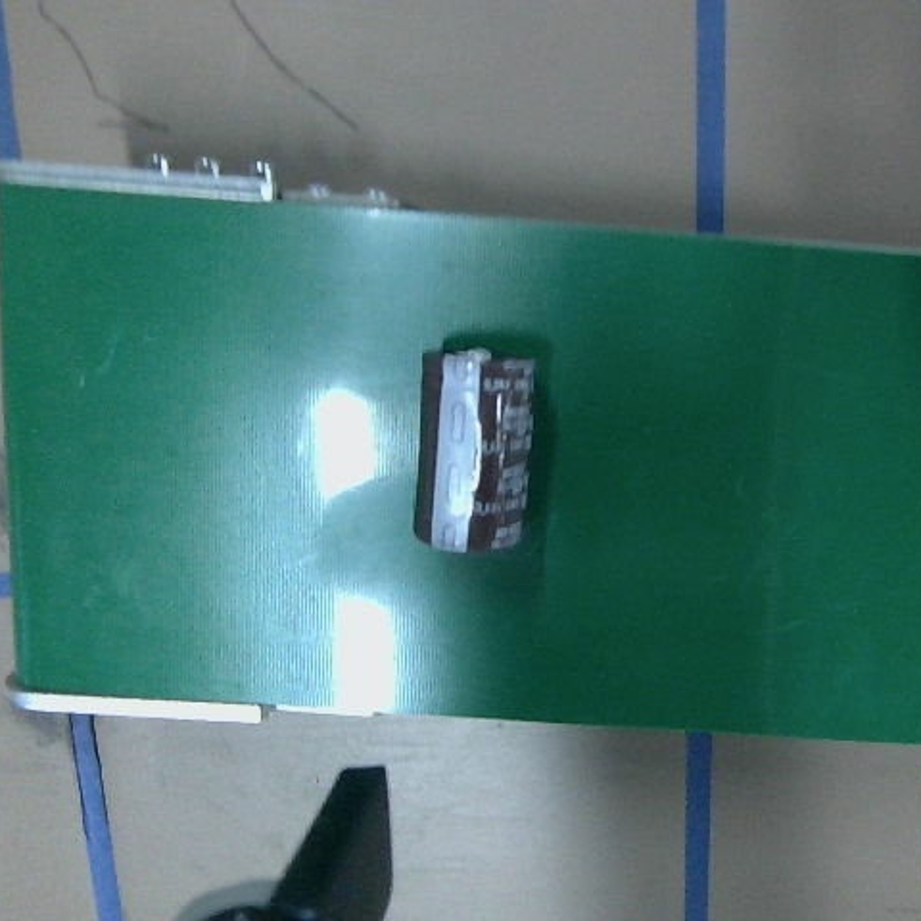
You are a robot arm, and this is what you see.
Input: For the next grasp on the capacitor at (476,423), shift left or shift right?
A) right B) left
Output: B
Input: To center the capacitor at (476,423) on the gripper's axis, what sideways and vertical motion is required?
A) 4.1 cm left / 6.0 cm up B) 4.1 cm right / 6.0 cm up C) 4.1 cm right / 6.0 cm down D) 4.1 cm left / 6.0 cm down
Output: A
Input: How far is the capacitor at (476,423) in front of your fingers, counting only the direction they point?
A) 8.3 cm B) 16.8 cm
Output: A
